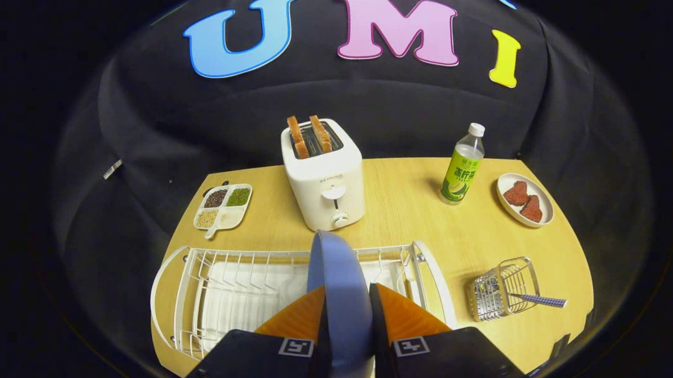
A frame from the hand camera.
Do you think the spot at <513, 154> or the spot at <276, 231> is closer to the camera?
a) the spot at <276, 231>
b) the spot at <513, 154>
a)
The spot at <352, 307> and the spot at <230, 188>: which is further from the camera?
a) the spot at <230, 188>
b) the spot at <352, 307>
a)
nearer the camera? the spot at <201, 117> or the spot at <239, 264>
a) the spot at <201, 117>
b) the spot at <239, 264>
b)
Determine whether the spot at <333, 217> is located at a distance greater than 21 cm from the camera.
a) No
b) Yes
b)
